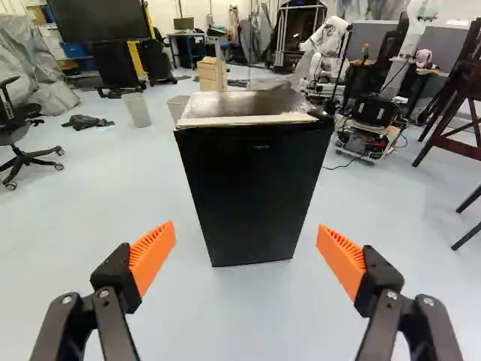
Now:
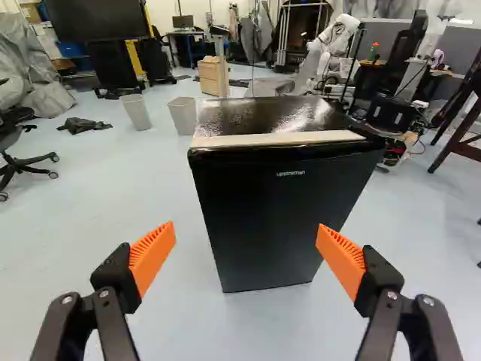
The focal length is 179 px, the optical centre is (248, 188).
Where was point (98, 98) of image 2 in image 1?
[101, 97]
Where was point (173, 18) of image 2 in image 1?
[174, 20]
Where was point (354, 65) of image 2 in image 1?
[343, 65]
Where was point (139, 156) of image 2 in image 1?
[139, 150]
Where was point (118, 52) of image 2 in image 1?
[120, 53]
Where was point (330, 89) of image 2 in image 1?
[321, 87]
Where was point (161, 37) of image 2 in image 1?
[163, 38]
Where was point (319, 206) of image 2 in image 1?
[286, 180]
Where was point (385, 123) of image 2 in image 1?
[369, 119]
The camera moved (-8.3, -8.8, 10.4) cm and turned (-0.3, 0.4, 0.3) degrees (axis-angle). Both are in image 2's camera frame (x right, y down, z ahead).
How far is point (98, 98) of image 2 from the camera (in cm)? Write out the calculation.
Same point in image 1: (101, 97)
Lens distortion: small
With the camera's turn undone = (101, 97) rotated by (0.3, -0.4, -0.3) degrees = (98, 96)
Shift in y = 96 - 98 = -2 px, too small to triangulate
Depth ~ 380.7 cm
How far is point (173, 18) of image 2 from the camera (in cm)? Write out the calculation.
Same point in image 1: (174, 20)
Lens distortion: small
With the camera's turn undone = (174, 20) rotated by (0.3, -0.4, -0.3) degrees = (171, 18)
Shift in x = 171 - 173 = -2 px, too small to triangulate
Depth ~ 541.8 cm
